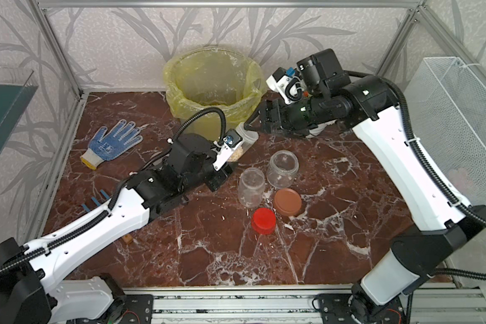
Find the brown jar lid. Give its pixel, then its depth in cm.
(287, 202), 92.1 cm
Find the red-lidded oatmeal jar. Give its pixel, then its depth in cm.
(250, 184), 84.3 cm
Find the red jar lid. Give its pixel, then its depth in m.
(264, 220), 0.886 m
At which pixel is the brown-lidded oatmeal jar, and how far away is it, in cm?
(281, 170), 88.8 cm
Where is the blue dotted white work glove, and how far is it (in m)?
(104, 147), 1.059 m
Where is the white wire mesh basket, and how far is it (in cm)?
(485, 147), 62.4 cm
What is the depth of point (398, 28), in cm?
105.6
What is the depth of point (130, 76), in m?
1.223
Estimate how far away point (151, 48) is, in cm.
112.0
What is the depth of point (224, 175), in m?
0.658
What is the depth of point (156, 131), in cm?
110.5
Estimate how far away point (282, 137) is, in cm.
69.8
